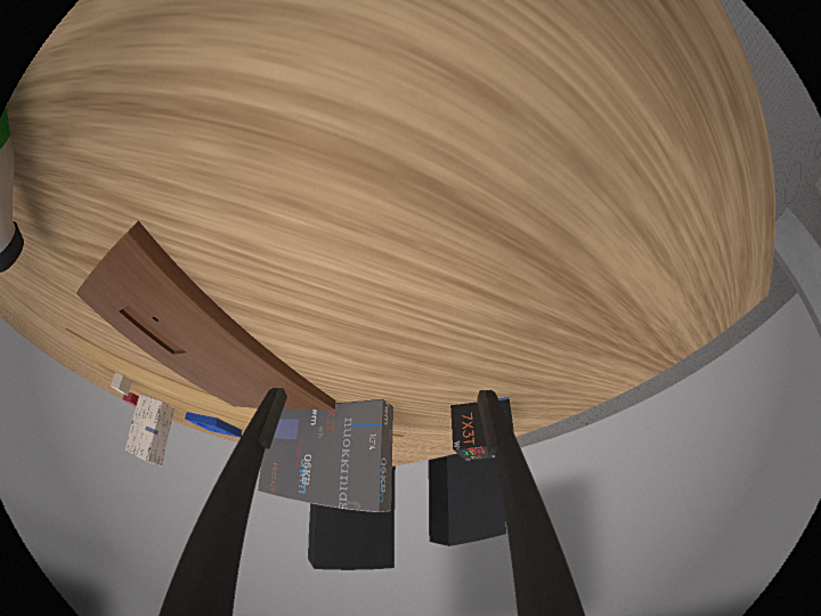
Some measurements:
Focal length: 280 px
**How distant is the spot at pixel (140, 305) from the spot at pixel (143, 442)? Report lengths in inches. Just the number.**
15.8

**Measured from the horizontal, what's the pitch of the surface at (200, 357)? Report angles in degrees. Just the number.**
0

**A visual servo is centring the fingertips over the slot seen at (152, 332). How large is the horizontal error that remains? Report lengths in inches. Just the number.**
6.5

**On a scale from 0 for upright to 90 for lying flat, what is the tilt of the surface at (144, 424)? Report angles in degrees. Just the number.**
0

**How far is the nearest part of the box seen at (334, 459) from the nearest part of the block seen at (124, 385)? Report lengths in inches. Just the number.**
10.8

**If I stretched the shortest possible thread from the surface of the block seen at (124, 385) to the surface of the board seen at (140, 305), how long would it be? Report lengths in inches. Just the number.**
8.6

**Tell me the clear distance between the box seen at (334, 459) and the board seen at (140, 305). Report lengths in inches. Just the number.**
0.2

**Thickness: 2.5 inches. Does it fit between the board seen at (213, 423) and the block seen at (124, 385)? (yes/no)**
yes

